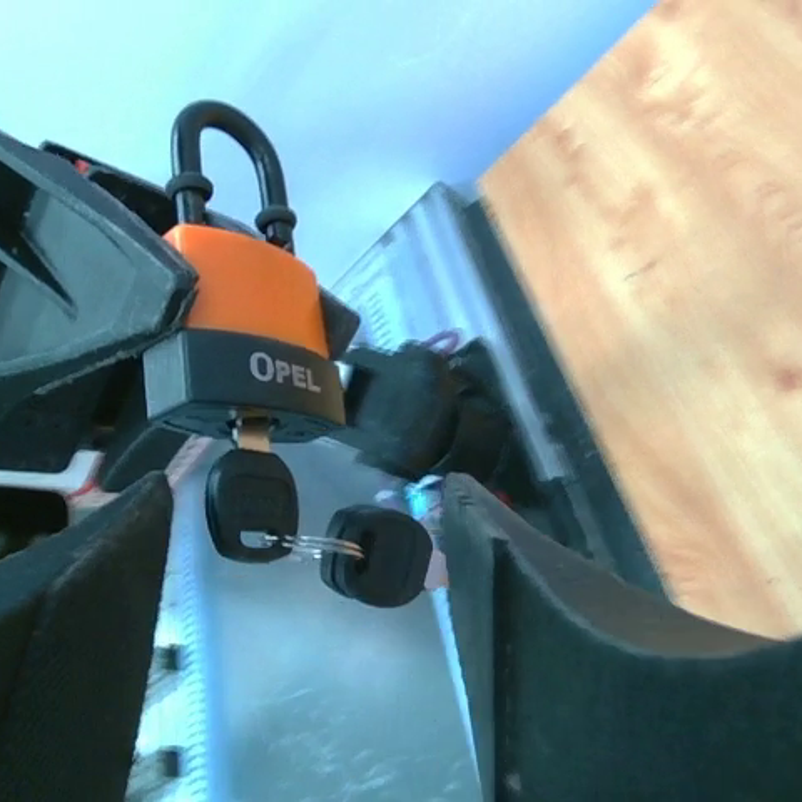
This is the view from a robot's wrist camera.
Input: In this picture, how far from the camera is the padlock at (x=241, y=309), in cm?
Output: Estimated at 14.9 cm.
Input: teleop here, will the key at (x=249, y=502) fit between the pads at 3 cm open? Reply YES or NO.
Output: YES
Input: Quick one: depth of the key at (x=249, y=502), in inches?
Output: Around 5.7 in.
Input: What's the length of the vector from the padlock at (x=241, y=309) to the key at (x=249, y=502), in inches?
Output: ~1.6 in
